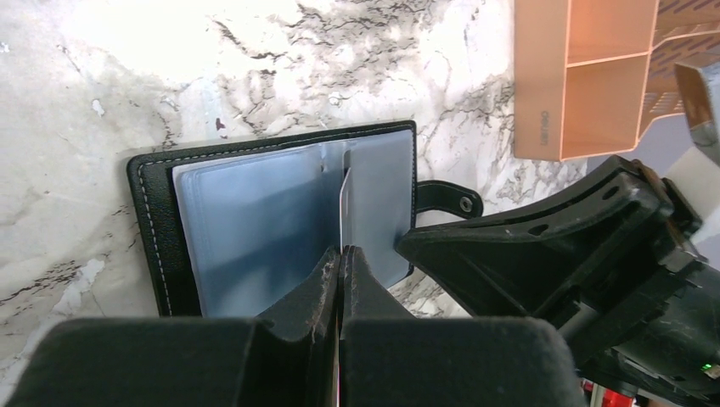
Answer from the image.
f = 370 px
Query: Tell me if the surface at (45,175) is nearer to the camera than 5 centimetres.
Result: No
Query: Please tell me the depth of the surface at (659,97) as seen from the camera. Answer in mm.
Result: 451 millimetres from the camera.
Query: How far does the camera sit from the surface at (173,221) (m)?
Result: 0.126 metres.
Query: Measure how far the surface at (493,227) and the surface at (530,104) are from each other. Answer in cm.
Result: Estimated: 19.2 centimetres.
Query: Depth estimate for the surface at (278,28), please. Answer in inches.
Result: 6.0 inches, roughly.
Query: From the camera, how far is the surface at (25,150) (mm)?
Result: About 102 millimetres from the camera.
